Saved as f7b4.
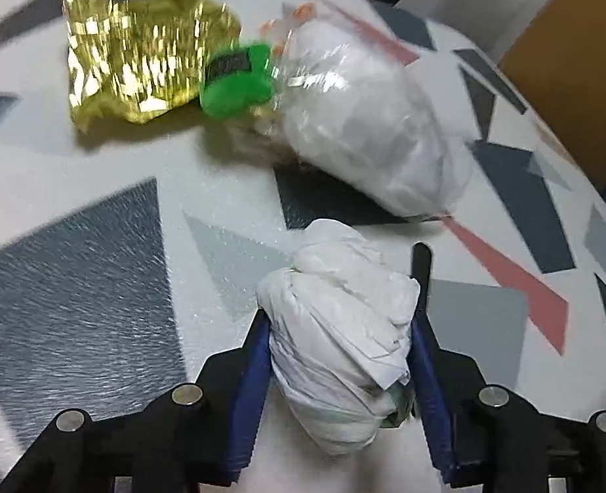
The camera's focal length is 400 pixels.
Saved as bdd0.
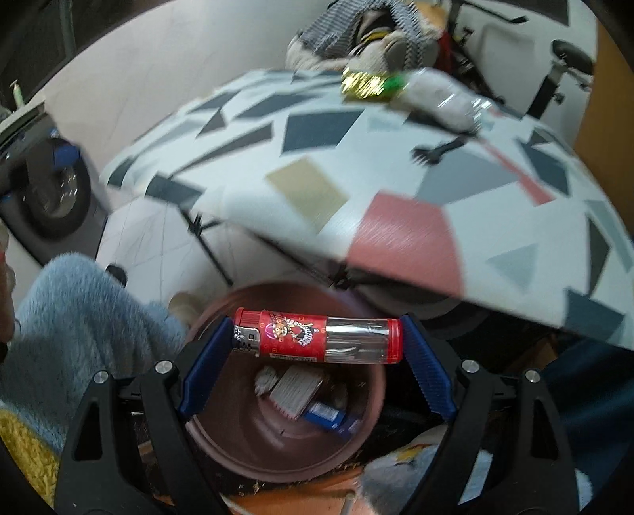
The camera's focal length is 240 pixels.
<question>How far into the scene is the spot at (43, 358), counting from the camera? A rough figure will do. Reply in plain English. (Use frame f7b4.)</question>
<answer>The camera is separated from the spot at (43, 358) by 127 millimeters.</answer>
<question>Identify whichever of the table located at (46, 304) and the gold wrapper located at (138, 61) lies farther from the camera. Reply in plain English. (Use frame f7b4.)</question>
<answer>Between the table located at (46, 304) and the gold wrapper located at (138, 61), the object deeper in the scene is the gold wrapper.</answer>
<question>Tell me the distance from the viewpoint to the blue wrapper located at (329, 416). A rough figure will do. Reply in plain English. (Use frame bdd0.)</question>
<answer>The z-distance from the camera to the blue wrapper located at (329, 416) is 354 millimeters.</answer>
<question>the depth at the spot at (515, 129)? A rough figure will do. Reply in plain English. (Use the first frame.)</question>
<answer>Looking through the camera, the spot at (515, 129) is about 391 millimeters away.</answer>
